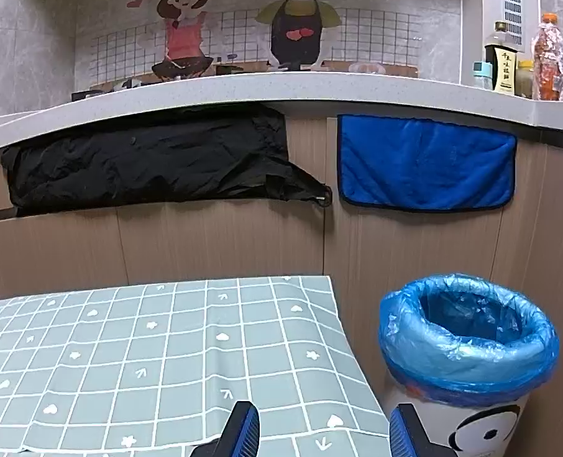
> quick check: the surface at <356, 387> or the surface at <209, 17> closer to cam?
surface at <356, 387>
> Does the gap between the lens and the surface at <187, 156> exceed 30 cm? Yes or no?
yes
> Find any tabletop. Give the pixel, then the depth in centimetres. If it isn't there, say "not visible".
<104, 389>, 34.7 cm
